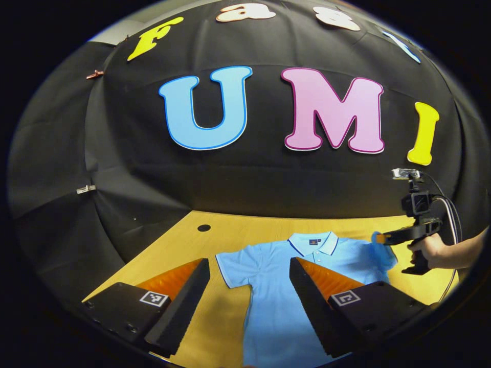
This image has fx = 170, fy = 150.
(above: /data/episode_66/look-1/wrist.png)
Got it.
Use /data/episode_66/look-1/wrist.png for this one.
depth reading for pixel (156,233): 0.70 meters
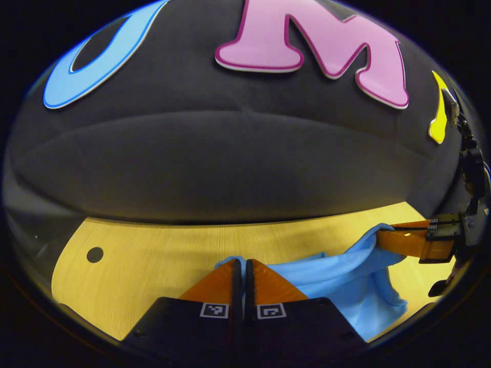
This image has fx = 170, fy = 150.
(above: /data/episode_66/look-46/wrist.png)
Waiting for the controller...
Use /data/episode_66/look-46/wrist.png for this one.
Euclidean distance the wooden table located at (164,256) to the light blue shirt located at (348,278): 0.32 meters
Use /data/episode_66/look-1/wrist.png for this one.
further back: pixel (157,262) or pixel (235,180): pixel (235,180)
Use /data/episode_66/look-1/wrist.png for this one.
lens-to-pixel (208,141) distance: 0.50 meters
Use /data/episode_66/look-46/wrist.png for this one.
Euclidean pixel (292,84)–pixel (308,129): 0.07 meters
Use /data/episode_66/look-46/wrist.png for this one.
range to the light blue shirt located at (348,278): 0.17 meters
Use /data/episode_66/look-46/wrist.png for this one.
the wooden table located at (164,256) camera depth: 0.25 meters
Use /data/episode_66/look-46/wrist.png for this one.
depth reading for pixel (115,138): 0.17 meters
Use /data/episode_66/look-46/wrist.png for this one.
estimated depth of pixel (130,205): 0.26 meters
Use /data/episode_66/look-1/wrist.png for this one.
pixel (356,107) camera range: 0.35 meters
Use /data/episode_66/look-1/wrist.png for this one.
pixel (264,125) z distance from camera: 0.45 meters
